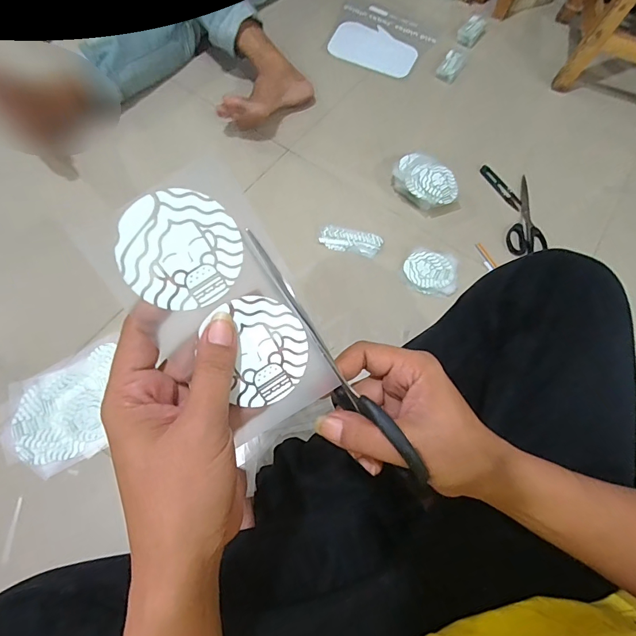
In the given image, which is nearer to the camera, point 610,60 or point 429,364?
point 429,364

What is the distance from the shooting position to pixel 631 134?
3.025 feet

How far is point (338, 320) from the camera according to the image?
657mm

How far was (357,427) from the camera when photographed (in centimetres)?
25.6

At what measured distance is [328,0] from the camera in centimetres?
102.9

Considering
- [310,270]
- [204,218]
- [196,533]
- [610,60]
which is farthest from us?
[610,60]

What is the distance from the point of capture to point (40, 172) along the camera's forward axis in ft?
2.325

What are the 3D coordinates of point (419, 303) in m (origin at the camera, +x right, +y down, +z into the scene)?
(0.173, -0.024, 0.690)

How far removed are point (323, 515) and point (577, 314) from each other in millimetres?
335

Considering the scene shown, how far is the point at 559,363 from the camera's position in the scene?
37.9cm

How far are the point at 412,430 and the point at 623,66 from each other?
1.160m

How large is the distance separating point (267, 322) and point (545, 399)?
284mm

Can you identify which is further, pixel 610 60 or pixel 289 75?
pixel 610 60

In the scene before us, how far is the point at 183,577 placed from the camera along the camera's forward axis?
0.202m

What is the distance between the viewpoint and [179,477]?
0.663 ft

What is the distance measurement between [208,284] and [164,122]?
2.262 feet

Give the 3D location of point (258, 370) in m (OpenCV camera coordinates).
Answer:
(-0.037, 0.032, 0.252)

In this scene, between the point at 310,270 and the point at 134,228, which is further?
the point at 310,270

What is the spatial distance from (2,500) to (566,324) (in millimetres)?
672

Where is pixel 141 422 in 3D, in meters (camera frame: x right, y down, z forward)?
(-0.093, 0.055, 0.213)

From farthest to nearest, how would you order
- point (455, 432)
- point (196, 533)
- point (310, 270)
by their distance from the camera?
1. point (310, 270)
2. point (455, 432)
3. point (196, 533)

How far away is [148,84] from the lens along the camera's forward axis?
2.608ft

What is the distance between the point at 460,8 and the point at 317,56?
45.9cm
